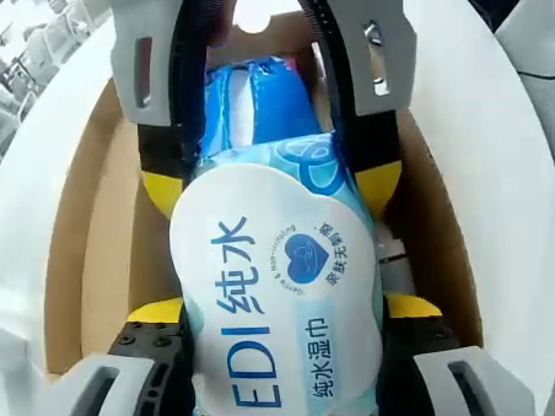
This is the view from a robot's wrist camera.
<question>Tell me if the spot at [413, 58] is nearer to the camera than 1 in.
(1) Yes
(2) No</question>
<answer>2</answer>
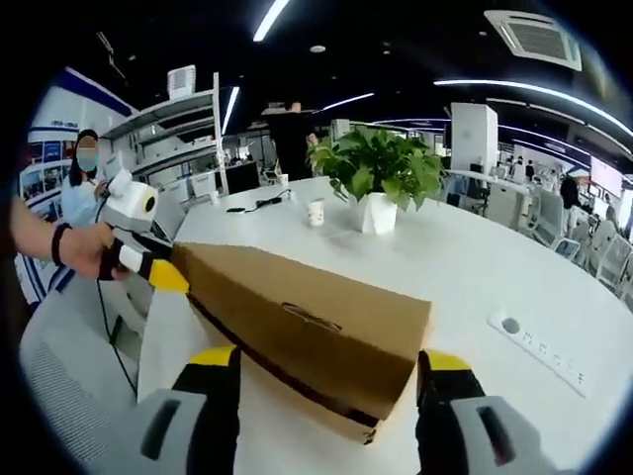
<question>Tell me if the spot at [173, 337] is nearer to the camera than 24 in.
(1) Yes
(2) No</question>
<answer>1</answer>
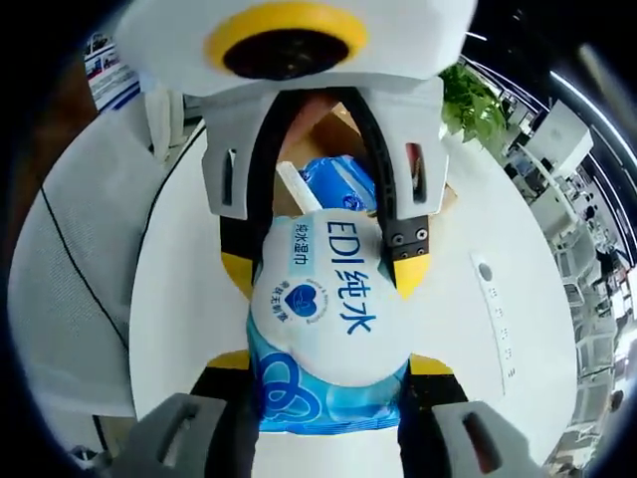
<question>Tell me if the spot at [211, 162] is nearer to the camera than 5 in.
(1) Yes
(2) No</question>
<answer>1</answer>
